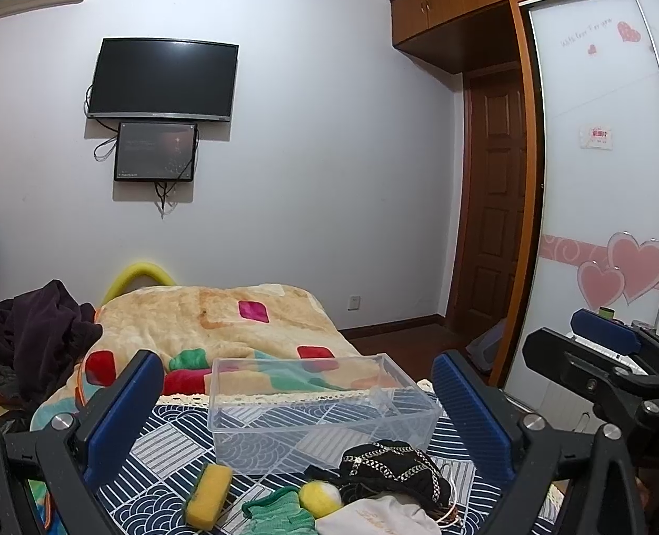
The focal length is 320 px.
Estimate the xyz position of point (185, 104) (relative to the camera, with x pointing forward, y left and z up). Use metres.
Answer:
(1.269, 0.660, 0.765)

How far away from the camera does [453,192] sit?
7.588 feet

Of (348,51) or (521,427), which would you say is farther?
(348,51)

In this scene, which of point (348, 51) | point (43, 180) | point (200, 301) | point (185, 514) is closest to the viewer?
point (185, 514)

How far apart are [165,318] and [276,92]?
4.369ft

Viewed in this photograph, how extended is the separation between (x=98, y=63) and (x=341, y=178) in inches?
58.35

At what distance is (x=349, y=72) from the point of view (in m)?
1.71

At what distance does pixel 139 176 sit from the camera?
48.91 inches

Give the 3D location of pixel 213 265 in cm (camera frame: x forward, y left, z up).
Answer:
(158.4, 59.2, 1.0)

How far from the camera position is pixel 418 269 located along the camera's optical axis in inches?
90.84

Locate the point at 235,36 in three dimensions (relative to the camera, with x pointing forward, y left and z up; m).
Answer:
(1.344, 0.472, 1.229)

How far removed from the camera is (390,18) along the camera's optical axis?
1.77 metres

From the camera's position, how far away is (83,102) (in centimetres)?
106.0

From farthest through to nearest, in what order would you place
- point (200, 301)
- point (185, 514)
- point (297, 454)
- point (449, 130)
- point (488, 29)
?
point (449, 130)
point (488, 29)
point (200, 301)
point (297, 454)
point (185, 514)

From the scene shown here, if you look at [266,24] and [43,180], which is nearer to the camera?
[43,180]

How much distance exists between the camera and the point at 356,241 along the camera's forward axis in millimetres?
1980

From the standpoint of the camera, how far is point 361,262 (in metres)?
2.04

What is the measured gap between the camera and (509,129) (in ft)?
5.93

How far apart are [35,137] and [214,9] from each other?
45.24 inches

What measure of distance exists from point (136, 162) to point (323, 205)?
1039 millimetres

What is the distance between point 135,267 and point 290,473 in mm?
1403

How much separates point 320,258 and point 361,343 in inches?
25.02

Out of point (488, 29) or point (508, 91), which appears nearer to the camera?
point (488, 29)
